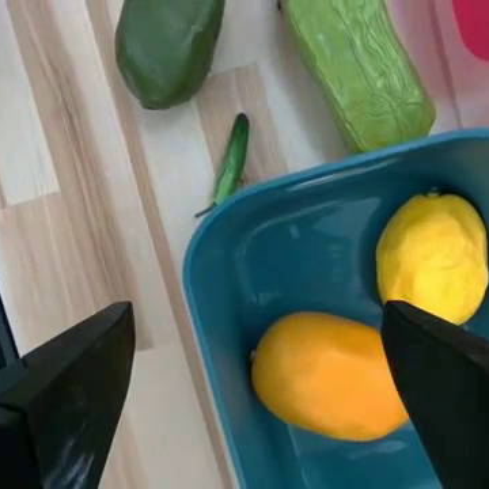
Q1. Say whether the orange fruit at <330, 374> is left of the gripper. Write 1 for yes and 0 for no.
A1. 0

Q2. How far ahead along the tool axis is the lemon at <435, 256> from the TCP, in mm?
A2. 83 mm.

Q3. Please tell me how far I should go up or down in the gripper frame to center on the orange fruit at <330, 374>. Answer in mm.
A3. Down 63 mm.

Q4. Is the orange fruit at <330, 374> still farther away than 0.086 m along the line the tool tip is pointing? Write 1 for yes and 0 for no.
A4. 0

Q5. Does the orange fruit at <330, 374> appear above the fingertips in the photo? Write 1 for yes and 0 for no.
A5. 0.

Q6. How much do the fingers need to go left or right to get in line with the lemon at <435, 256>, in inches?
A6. Right 3.3 in.

